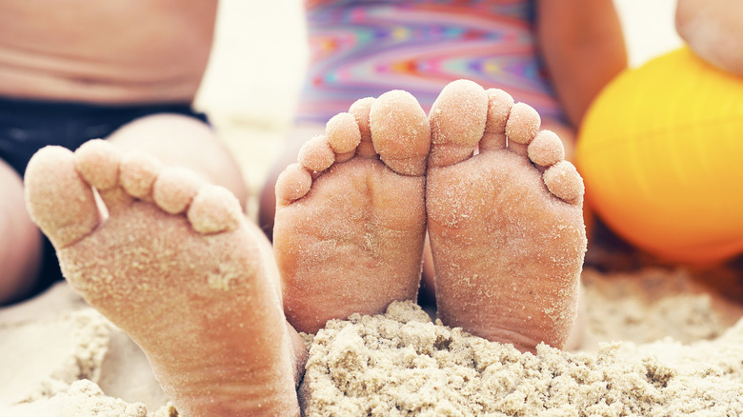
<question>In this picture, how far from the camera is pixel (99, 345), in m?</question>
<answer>That's 0.605 m.</answer>
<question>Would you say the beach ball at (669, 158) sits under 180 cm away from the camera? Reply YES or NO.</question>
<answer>YES</answer>
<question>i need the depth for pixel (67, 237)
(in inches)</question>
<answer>Roughly 16.9 in.</answer>
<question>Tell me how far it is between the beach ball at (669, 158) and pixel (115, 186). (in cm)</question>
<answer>Just about 48.3 cm.</answer>
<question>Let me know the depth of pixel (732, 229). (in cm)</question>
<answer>Approximately 72.4 cm.</answer>
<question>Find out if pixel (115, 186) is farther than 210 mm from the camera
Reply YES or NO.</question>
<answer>YES</answer>
